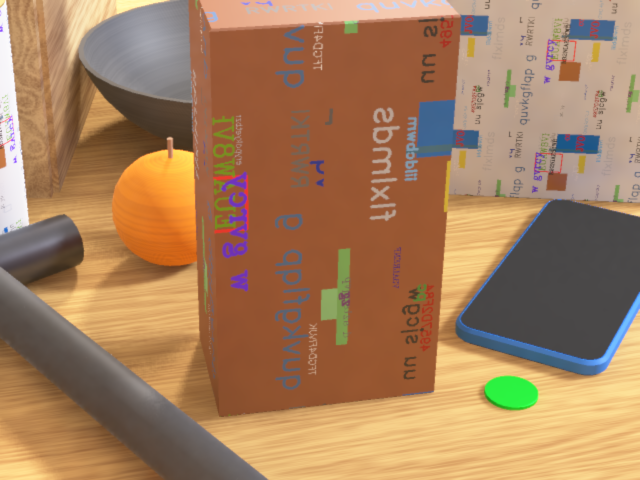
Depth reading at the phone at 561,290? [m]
0.625
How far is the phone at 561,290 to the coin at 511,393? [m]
0.083
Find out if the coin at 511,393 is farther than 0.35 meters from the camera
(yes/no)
Yes
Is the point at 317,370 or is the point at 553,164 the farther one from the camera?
point at 553,164
